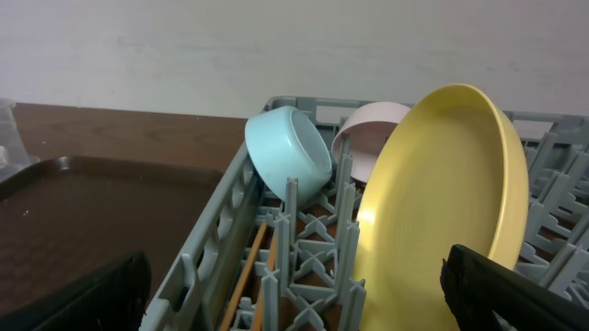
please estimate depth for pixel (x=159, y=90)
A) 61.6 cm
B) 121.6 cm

A

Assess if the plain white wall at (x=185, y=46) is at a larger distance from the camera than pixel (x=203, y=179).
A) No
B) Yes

B

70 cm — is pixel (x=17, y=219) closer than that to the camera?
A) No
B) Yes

B

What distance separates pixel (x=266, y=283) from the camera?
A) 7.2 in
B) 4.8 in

A

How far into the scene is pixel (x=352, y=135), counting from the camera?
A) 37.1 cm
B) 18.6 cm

A

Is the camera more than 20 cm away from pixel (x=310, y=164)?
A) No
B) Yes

B

